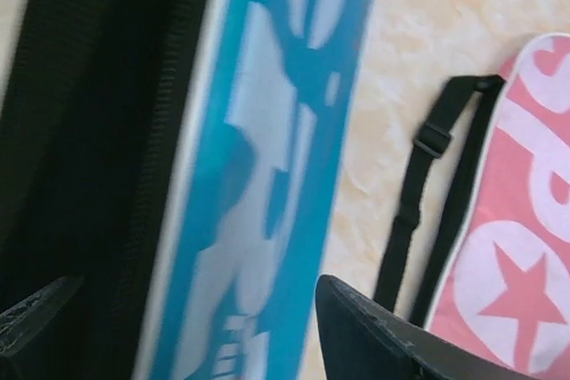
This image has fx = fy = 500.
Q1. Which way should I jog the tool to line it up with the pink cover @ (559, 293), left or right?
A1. Pretty sure it's right.

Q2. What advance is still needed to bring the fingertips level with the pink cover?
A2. Close to 9 cm.

